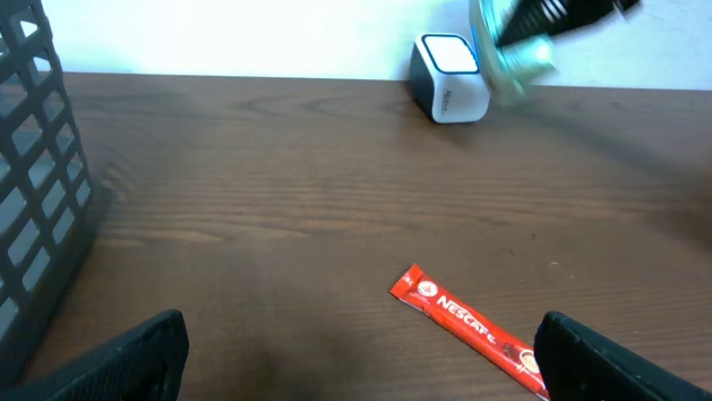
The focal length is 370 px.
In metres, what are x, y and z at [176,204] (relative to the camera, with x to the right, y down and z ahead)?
(-0.166, 0.004, 0.340)

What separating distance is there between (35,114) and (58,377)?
204mm

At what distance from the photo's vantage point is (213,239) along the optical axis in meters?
0.31

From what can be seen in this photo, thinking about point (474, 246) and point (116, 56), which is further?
point (116, 56)

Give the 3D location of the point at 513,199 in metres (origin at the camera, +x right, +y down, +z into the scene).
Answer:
(0.171, 0.000, 0.397)

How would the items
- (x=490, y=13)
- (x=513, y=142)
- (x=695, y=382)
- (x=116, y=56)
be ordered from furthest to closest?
(x=116, y=56), (x=513, y=142), (x=490, y=13), (x=695, y=382)

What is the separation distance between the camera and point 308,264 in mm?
303

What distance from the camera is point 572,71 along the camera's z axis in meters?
0.67

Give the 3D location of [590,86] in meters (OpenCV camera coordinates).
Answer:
(0.448, -0.217, 0.694)

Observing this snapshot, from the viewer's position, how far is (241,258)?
0.985ft

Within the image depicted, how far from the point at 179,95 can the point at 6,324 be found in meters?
0.38

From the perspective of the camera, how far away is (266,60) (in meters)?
0.57

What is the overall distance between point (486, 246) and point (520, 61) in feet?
0.55

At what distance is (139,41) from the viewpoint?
525 mm

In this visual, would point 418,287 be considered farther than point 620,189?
No

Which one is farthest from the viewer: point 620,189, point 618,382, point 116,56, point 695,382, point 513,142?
point 116,56

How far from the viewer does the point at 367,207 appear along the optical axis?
0.36 meters

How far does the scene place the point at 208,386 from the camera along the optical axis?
0.22 m

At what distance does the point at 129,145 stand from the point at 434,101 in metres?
0.37

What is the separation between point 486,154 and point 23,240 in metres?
0.44

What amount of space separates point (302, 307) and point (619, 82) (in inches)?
29.93

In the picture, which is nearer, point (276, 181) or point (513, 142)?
point (276, 181)

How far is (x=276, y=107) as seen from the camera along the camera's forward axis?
50.3 cm
